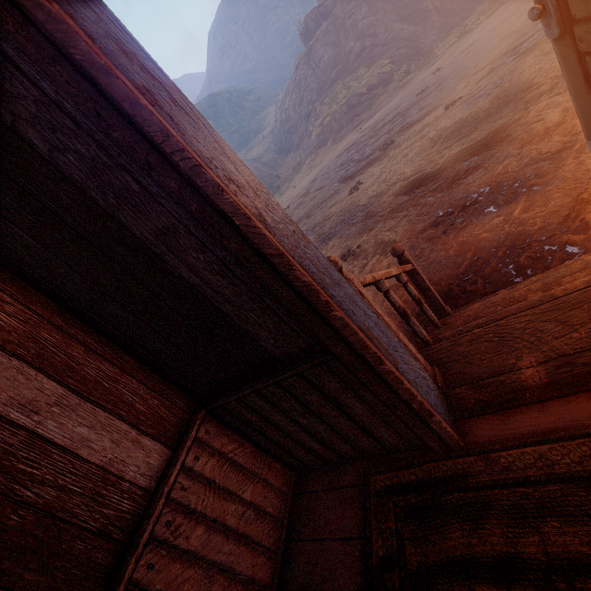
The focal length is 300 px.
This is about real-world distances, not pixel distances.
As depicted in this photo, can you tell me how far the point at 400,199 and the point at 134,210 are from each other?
6.58 m

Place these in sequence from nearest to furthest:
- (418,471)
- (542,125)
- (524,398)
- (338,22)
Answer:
(418,471)
(524,398)
(542,125)
(338,22)

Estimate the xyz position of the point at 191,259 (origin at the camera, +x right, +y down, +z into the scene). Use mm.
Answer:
(-399, -140, 1134)

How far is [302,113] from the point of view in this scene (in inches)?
1204

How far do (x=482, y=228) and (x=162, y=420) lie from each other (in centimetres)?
434

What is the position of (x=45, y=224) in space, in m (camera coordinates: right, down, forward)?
(-0.98, -0.28, 1.16)

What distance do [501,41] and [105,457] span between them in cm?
1510

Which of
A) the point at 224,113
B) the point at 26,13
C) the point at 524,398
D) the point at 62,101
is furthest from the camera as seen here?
the point at 224,113

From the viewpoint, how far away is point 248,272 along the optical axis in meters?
1.12

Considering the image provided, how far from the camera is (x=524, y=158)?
4.44 metres

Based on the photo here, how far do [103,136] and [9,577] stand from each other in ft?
4.86

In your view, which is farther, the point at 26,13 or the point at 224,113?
the point at 224,113

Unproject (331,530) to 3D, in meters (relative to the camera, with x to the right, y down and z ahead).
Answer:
(0.20, 1.27, 1.60)

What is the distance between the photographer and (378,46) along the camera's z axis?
2395 cm

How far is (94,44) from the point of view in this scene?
2.43 feet

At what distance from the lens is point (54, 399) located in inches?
50.5

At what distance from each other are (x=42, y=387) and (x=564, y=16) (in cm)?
319

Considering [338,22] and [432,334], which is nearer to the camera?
[432,334]

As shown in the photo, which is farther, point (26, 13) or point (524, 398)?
point (524, 398)

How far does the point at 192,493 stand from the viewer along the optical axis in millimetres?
1487

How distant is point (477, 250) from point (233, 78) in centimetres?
8923

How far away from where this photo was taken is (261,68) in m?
67.8

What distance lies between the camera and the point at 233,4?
73062mm
